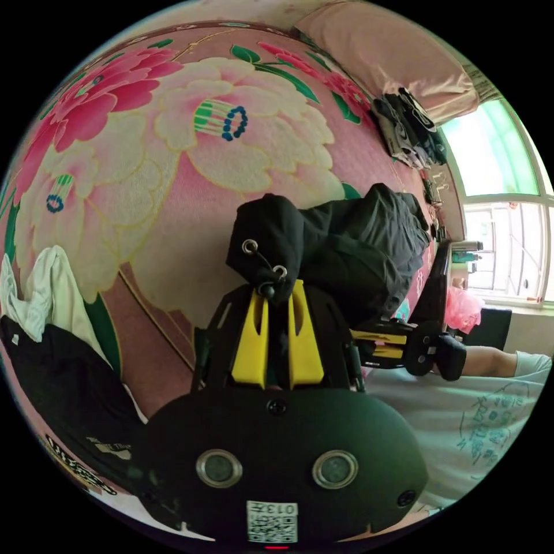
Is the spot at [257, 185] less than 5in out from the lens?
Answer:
No.
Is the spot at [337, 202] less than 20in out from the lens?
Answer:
Yes.
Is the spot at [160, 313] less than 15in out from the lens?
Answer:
Yes.
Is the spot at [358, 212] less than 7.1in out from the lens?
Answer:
No.
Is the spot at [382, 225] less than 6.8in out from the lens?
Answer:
No.
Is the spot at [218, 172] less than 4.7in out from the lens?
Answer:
No.
